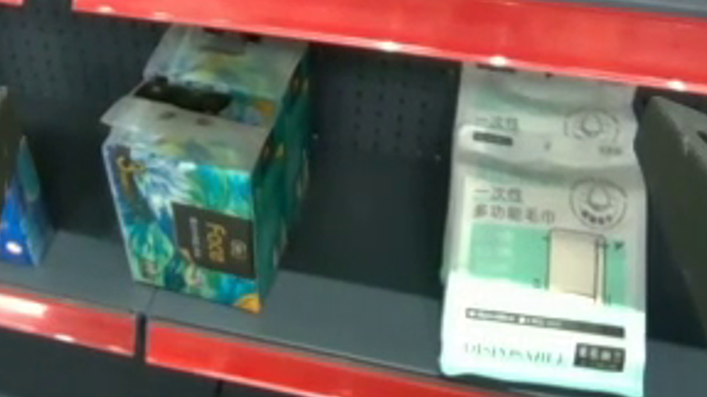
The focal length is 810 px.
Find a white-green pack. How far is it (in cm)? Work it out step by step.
Position in the image: (545, 240)
Edge pixels: (447, 225), (643, 239)
Apparent span = sqrt((643 - 447)**2 + (239 - 225)**2) = 196 px
True span ~ 16.8 cm
Depth = focal length * true span / apparent span = 810 * 16.8 / 196 = 69.4 cm
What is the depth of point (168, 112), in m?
0.644
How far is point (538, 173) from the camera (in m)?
0.719
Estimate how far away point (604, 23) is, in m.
0.440
